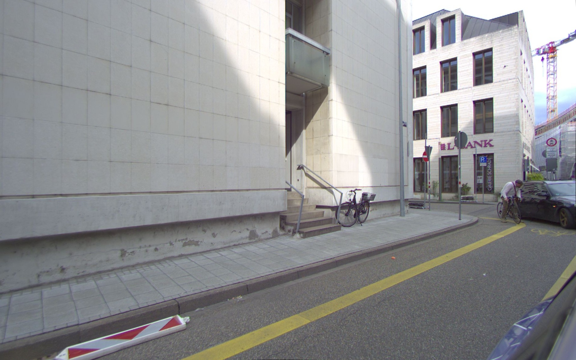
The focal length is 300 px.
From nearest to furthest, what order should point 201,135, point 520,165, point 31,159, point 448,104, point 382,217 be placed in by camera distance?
1. point 31,159
2. point 201,135
3. point 382,217
4. point 520,165
5. point 448,104

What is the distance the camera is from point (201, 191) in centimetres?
571

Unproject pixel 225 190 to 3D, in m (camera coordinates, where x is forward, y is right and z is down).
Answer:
(6.11, -1.20, 0.28)

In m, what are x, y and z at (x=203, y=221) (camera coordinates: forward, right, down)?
(5.88, -1.59, 0.86)

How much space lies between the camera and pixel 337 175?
893 cm

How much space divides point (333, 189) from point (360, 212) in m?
1.69

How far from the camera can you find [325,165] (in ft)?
29.6

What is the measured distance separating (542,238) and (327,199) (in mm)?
5562

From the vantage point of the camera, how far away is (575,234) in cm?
791

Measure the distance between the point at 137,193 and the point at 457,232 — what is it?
8.59 m

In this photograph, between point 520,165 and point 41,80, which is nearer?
point 41,80

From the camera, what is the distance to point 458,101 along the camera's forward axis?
24188mm

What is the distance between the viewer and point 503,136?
72.0ft

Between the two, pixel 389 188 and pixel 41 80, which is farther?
pixel 389 188

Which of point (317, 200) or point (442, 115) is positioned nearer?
point (317, 200)

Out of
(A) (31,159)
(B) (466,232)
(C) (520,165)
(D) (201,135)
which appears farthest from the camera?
(C) (520,165)

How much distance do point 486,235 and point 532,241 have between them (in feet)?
3.40

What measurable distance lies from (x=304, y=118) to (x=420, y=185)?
21951 mm

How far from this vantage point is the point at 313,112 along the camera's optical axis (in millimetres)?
9334

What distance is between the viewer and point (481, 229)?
930 centimetres

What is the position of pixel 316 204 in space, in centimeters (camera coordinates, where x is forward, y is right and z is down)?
(893, 98, 80)

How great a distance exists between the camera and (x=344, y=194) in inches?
359

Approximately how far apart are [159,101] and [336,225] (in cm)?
525
